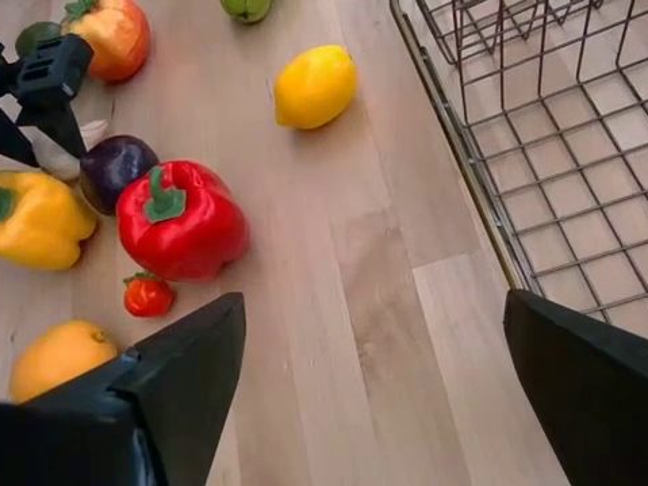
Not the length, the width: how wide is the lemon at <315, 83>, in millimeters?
59 mm or so.
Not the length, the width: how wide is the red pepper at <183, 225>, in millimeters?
75 mm or so.
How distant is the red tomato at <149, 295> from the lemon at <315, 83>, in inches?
Just about 7.7 in.
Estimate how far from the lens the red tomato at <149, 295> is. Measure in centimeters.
Maybe 32.0 cm.
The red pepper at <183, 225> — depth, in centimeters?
Somewhere near 27.3 cm.
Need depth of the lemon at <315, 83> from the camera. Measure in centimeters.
Looks like 31.4 cm.
